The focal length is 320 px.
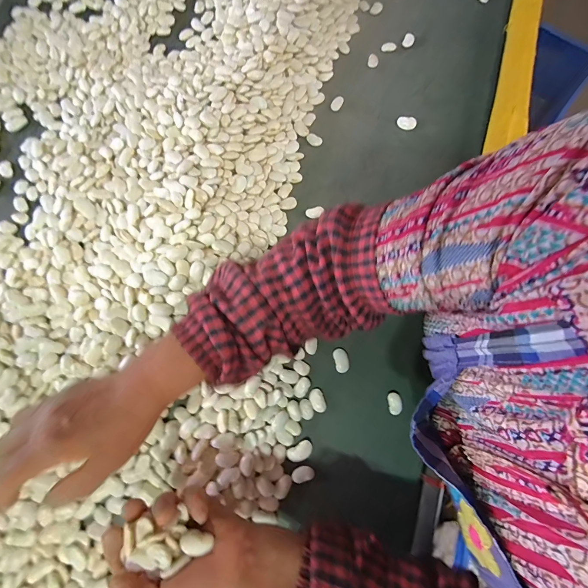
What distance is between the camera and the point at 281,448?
367mm

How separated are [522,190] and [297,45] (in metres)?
0.48

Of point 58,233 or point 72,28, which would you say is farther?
point 72,28

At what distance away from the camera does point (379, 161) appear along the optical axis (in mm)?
469

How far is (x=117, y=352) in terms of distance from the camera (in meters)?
0.38

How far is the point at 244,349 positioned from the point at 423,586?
0.23m

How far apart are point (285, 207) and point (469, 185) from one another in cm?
28.3

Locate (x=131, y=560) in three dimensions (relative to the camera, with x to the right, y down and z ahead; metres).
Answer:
(-0.131, 0.216, 0.259)

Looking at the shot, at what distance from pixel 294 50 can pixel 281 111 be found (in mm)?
111

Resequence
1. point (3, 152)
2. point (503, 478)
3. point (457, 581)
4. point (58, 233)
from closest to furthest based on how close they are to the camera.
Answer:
point (503, 478) → point (457, 581) → point (58, 233) → point (3, 152)

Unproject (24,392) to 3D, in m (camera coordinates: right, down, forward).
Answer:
(-0.319, 0.116, 0.383)

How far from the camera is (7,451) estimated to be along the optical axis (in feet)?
0.78

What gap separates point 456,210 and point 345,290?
0.330 feet

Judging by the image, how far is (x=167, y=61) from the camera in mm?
501

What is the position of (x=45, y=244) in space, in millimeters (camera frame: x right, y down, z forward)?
(-321, -63, 420)

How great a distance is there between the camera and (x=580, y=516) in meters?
0.15

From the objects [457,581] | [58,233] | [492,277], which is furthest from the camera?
[58,233]

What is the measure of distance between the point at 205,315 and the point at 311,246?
104 mm

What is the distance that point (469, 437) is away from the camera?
24.4 centimetres

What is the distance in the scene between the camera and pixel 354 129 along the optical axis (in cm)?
48.0

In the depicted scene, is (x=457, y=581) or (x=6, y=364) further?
(x=6, y=364)

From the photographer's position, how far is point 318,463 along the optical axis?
365 mm
